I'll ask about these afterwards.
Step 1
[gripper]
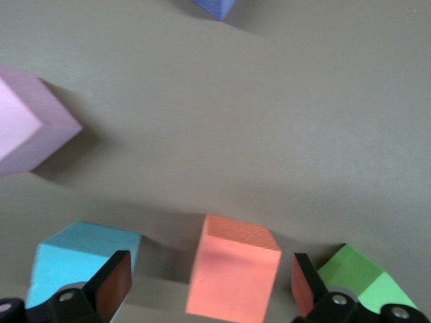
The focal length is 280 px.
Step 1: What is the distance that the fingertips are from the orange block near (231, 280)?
around 51 mm
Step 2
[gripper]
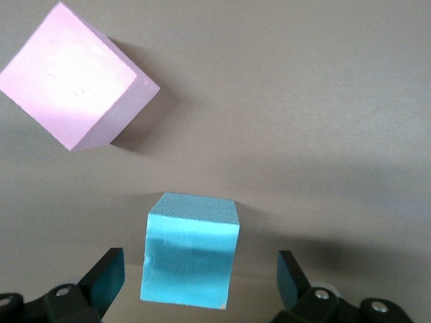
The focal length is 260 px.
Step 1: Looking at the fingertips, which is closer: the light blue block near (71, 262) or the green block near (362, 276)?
the light blue block
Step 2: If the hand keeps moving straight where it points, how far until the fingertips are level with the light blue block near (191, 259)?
around 7 mm
